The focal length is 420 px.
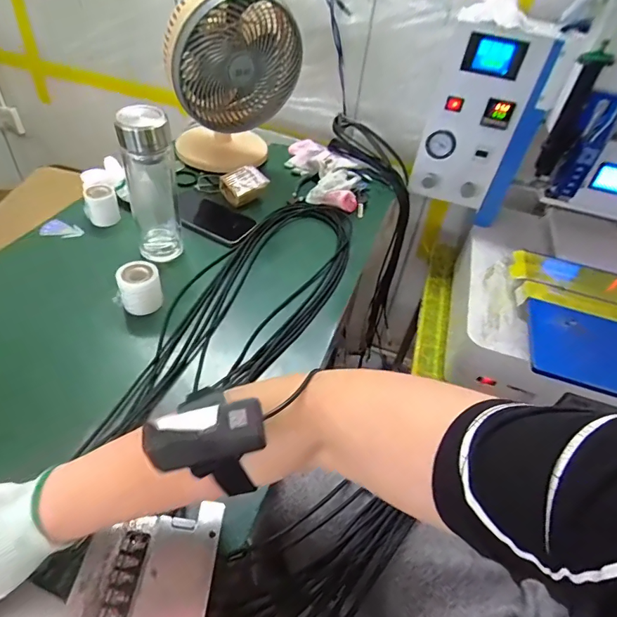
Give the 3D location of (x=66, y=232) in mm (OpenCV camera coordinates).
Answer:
(-380, -119, 662)

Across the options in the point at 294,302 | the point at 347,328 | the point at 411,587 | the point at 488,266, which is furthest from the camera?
the point at 347,328

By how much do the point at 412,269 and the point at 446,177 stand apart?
1.181 ft

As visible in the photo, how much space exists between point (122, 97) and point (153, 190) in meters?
0.945

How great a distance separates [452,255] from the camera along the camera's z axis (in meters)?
1.011

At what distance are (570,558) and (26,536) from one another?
0.324 metres

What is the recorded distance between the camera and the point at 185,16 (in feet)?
2.007

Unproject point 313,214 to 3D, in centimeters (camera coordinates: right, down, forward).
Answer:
(0.9, -16.8, 75.3)

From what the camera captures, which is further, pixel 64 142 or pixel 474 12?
pixel 64 142

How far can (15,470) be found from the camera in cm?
57.0

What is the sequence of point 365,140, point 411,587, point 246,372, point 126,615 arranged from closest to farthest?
point 126,615 < point 411,587 < point 246,372 < point 365,140

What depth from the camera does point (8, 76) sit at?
135.1cm

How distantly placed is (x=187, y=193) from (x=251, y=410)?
622mm

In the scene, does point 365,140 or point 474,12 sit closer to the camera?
point 474,12

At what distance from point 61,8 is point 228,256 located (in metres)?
1.220

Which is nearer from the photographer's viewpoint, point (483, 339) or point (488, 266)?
point (483, 339)

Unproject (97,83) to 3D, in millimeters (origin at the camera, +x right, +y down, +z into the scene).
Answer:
(-666, -708, 1329)

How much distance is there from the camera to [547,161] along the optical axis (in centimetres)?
66.1

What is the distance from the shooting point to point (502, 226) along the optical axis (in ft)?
2.909

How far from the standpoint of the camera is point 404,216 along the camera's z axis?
902mm

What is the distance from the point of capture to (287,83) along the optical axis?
769 millimetres

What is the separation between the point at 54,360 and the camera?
0.634 metres

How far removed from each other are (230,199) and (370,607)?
0.628m
